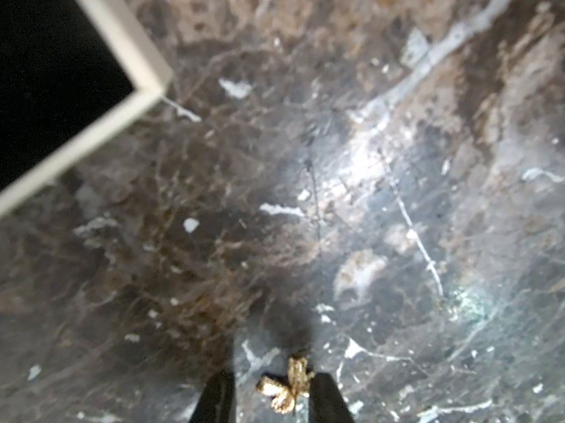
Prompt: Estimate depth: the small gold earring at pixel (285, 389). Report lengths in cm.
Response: 10.5 cm

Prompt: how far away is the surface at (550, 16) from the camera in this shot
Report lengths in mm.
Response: 80 mm

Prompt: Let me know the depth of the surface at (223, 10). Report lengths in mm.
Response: 67 mm

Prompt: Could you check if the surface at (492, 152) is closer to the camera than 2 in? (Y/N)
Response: N

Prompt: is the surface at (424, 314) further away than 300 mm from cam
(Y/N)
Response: N

